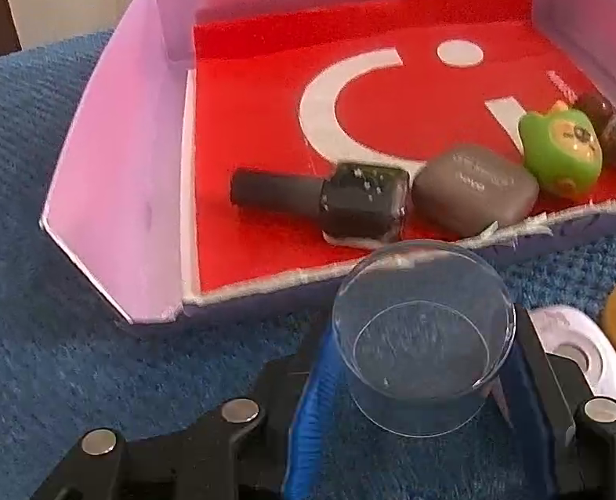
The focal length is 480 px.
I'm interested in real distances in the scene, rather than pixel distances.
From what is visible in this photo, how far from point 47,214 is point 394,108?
20.1 cm

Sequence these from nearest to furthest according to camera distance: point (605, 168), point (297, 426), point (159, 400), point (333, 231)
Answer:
point (297, 426), point (159, 400), point (333, 231), point (605, 168)

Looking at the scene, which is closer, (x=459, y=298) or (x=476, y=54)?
(x=459, y=298)

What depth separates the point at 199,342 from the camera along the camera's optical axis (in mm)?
184

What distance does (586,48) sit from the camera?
296mm

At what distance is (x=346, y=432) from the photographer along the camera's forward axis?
15.8cm

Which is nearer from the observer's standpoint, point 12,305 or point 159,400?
point 159,400

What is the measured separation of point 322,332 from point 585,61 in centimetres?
31.4

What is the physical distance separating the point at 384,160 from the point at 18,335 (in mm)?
200

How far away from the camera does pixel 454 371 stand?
91mm

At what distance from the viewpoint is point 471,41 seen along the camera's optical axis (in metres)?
0.309

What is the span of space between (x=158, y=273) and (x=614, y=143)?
0.234m

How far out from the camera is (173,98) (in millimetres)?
289

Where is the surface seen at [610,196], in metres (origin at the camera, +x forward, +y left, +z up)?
(0.210, -0.153, 0.025)

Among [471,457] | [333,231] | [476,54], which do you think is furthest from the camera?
[476,54]

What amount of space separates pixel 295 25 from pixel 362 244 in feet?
0.601

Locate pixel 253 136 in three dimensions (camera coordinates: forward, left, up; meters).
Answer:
(0.260, 0.031, 0.061)

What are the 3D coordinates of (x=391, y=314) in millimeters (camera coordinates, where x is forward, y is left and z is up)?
(99, -17, -14)

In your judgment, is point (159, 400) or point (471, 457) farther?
point (159, 400)

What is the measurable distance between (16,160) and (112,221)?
14.6cm

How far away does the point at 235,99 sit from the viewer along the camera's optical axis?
0.283 metres

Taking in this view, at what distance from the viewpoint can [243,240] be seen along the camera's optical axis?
212 mm

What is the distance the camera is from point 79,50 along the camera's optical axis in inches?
14.13
